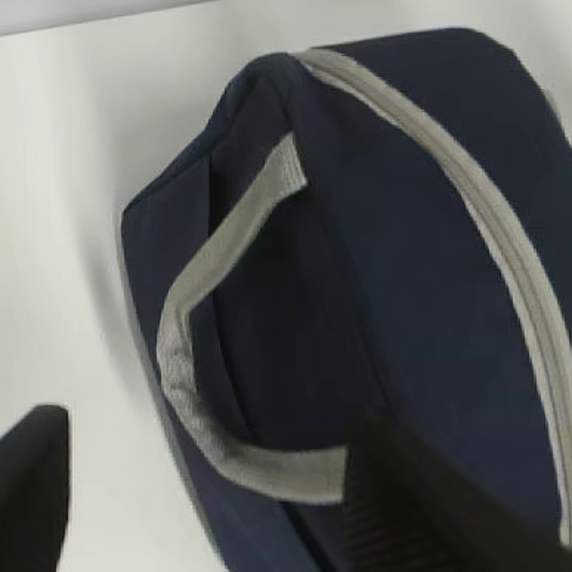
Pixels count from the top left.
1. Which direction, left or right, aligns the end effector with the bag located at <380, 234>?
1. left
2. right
2
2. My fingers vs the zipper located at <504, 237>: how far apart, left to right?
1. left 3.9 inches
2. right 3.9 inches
2
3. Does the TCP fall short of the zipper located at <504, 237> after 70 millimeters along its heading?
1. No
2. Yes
2
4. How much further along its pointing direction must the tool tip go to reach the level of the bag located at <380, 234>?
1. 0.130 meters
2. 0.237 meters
1
